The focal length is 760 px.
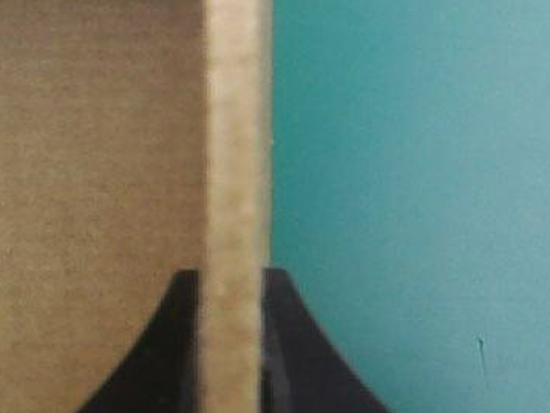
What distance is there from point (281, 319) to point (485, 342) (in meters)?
0.264

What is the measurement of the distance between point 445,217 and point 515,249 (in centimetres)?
3.4

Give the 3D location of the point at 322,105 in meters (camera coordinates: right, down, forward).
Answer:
(0.026, -0.056, 0.425)

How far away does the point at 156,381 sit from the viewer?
3.42 inches

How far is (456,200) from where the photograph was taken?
37.9cm

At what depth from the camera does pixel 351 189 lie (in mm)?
398

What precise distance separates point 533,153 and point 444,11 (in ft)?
0.338

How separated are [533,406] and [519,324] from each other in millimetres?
34

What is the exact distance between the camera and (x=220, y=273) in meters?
0.071

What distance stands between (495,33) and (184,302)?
35.2cm

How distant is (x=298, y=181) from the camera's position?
0.408m

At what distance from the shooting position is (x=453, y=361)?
34.8 centimetres

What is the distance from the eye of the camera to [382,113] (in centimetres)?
41.2

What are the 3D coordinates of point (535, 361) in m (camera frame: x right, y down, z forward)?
(0.108, 0.064, 0.340)

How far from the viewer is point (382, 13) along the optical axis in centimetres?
44.3

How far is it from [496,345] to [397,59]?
16.3 cm

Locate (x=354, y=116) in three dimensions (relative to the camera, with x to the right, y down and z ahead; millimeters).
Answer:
(43, -49, 416)

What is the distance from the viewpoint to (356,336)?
1.196 feet
